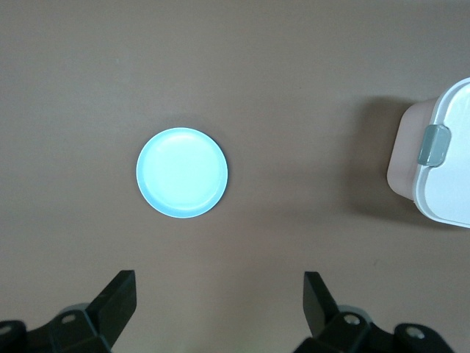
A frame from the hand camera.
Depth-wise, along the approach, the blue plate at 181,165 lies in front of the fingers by 0.434 meters.
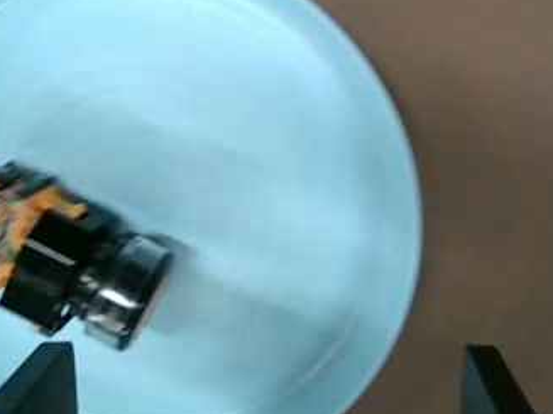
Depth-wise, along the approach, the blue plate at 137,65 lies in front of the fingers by 0.055 meters.
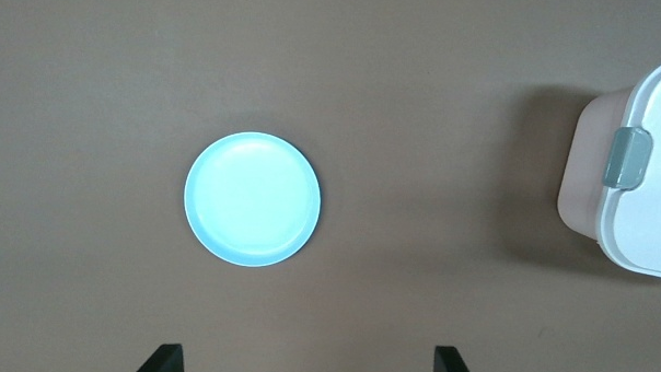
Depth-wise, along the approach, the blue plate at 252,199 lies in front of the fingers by 0.435 meters.
